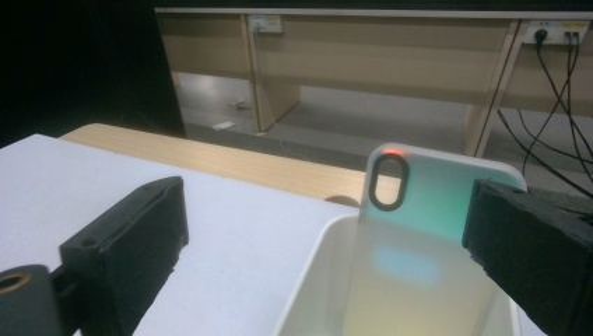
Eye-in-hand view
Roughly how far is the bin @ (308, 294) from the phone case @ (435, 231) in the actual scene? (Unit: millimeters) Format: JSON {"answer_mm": 77}
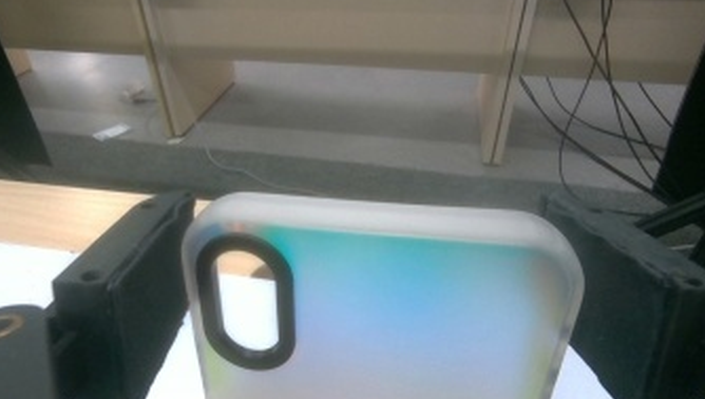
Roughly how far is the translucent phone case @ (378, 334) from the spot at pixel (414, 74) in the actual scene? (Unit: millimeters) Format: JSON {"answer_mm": 2332}
